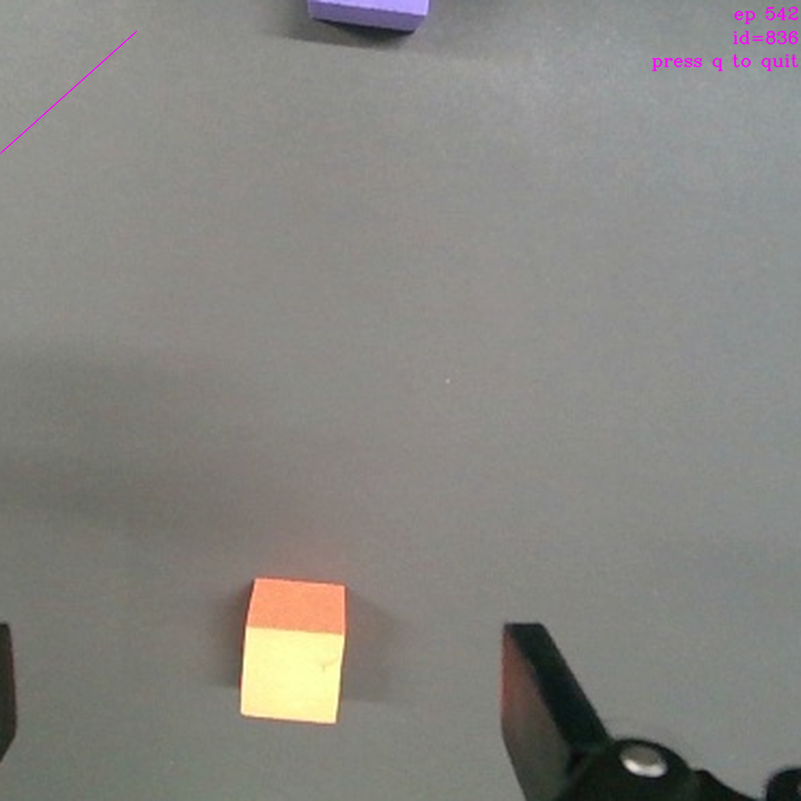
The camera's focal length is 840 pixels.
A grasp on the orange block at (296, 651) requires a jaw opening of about sixty-one millimetres.
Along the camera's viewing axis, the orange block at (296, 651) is five hundred one millimetres out.
